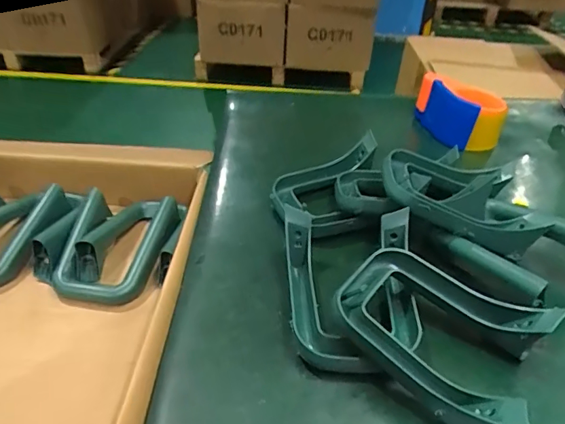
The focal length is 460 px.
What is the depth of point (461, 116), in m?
0.678
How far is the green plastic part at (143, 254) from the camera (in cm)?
56.9
